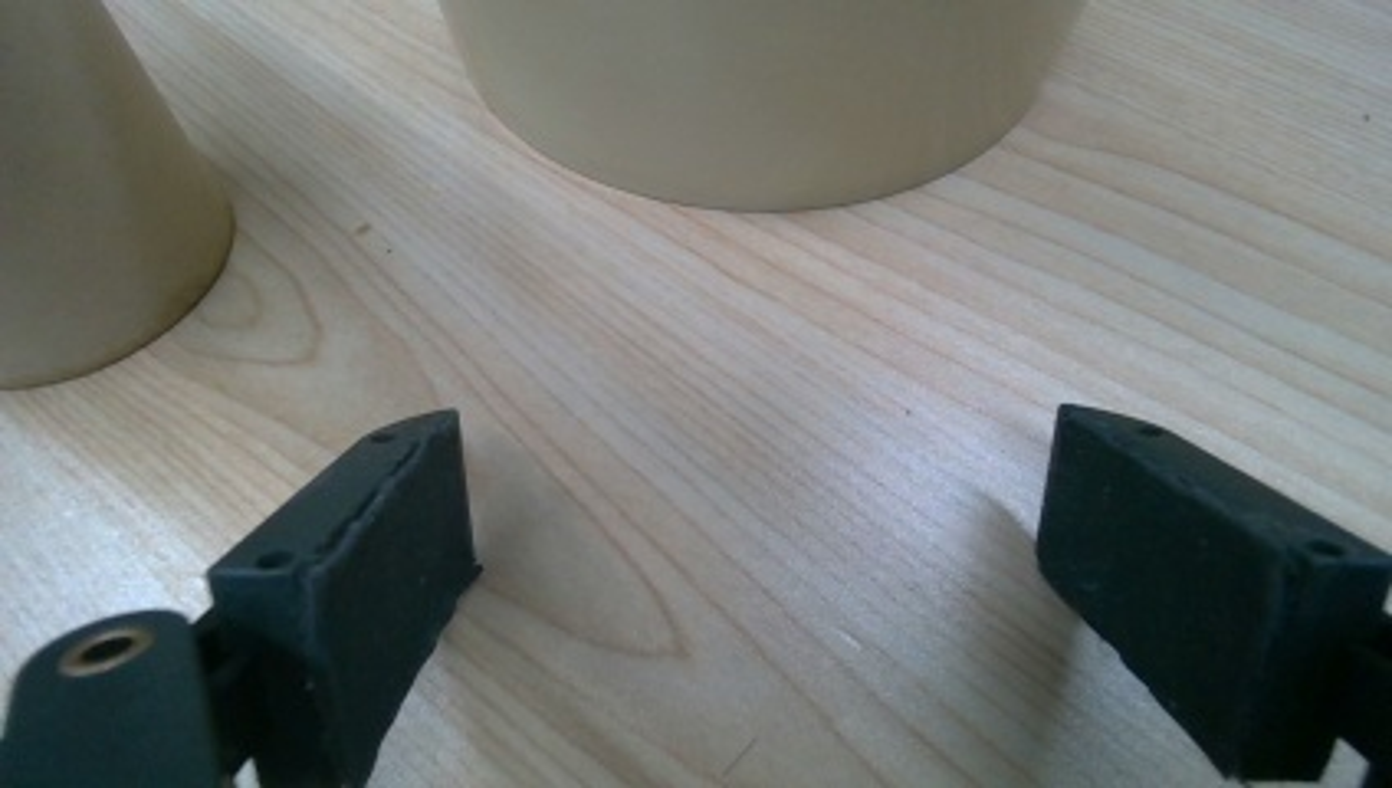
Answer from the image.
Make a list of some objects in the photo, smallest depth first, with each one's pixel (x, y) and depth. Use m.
beige cup: [113, 224], 0.104 m
beige cup: [714, 103], 0.114 m

